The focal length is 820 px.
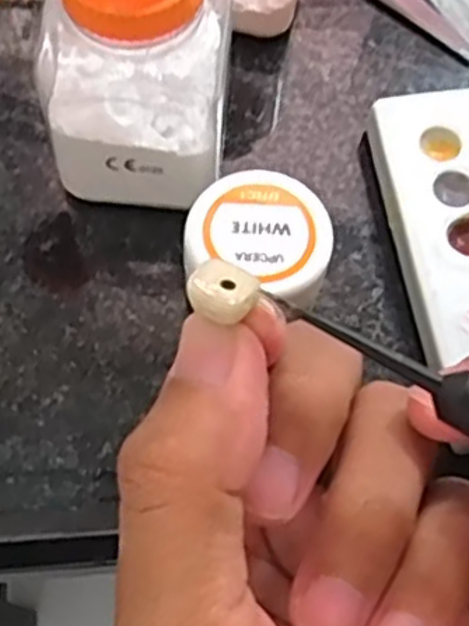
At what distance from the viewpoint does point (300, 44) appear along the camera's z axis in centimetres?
23.8

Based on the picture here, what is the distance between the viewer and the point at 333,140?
0.227 meters

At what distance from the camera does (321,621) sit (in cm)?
13.4

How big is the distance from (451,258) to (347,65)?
0.231 ft

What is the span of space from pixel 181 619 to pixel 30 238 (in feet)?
0.403

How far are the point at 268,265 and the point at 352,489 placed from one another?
5.9 cm

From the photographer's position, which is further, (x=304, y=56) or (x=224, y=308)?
(x=304, y=56)

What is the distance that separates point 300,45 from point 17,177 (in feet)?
0.292

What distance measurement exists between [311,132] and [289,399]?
10.9 cm

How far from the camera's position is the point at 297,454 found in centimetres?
13.9

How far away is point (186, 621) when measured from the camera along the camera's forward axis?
0.115 m

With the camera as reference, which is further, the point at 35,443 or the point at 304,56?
the point at 304,56

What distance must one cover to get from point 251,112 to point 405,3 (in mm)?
58

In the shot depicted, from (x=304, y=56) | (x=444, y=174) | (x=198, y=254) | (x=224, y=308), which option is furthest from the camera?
(x=304, y=56)

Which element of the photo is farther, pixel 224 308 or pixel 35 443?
pixel 35 443

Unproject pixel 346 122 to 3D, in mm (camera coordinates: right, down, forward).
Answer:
(31, -52, 230)

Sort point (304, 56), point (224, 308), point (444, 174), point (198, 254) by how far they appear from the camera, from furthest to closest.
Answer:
point (304, 56), point (444, 174), point (198, 254), point (224, 308)

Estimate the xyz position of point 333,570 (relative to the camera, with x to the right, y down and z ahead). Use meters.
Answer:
(0.016, 0.043, 0.134)

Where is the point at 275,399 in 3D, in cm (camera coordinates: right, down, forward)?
(0.7, 1.5, 14.0)

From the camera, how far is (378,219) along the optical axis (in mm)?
217

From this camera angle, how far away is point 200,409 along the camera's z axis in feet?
0.404

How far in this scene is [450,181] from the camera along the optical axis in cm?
21.2

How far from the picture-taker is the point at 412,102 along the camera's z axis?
0.219 m
